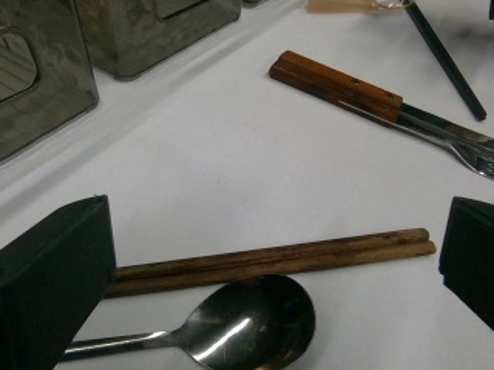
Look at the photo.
With the shiny silver spoon near (247, 330) as the reference, the handle near (371, 102) lies to the right in the picture.
The handle near (371, 102) is the target; the vertical direction the shiny silver spoon near (247, 330) needs to travel in the image is up.
Pushing the handle near (371, 102) to the shiny silver spoon near (247, 330) moves it, in depth from the camera, closer
